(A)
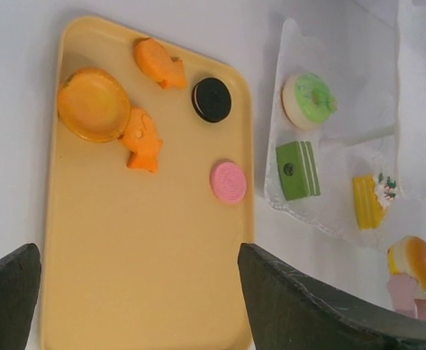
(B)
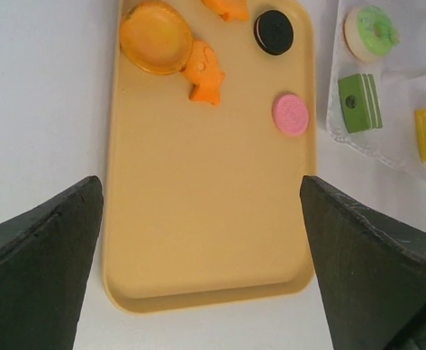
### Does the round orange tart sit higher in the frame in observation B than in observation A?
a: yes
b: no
a

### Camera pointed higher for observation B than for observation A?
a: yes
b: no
b

